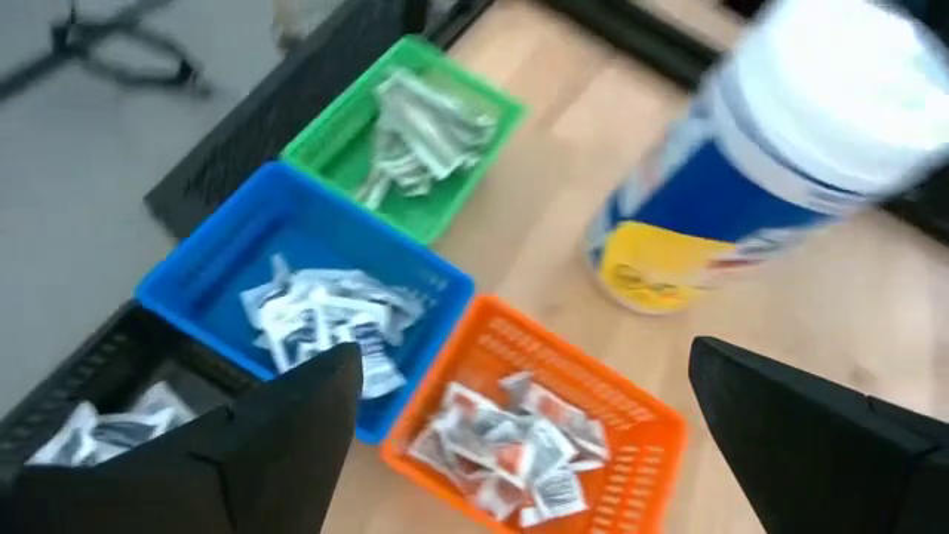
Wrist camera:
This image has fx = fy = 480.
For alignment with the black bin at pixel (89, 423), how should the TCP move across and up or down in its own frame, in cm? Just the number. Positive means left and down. [20.2, 9.4]
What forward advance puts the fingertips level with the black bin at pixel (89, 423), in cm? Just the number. 9.7
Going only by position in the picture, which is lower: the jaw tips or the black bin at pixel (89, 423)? the black bin at pixel (89, 423)
